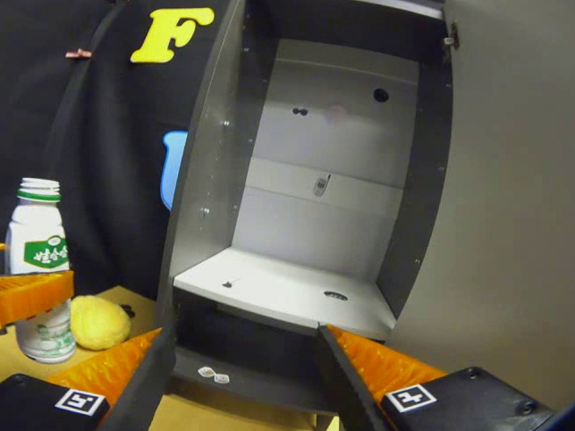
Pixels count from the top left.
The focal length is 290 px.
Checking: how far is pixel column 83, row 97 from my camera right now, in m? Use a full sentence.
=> The distance between the lens and pixel column 83, row 97 is 0.743m.
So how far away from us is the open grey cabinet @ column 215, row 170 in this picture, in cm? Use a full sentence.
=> From where the picture was taken, the open grey cabinet @ column 215, row 170 is about 43.1cm away.
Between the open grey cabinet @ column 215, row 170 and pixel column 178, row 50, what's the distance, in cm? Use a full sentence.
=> In the real scene, the open grey cabinet @ column 215, row 170 and pixel column 178, row 50 are separated by 66.3cm, point to point.
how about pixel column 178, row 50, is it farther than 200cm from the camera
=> No
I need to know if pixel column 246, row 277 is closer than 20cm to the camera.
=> No
